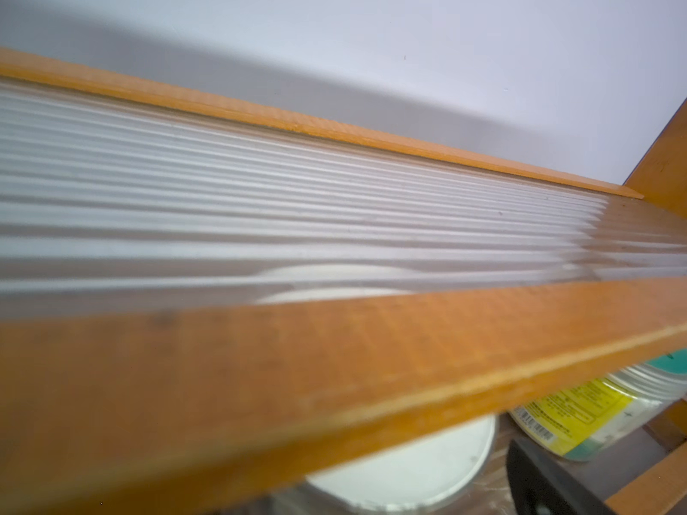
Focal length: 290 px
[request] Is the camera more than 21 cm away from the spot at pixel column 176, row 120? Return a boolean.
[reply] False
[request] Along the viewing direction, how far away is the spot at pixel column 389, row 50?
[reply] 30.9 cm
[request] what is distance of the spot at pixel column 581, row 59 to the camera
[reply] 37.0 cm
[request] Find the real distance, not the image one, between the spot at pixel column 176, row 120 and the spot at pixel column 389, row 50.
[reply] 27.8 cm
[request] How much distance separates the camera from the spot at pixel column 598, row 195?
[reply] 19.5 cm
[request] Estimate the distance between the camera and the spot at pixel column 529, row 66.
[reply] 35.7 cm
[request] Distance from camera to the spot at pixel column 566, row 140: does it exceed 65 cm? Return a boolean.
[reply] False
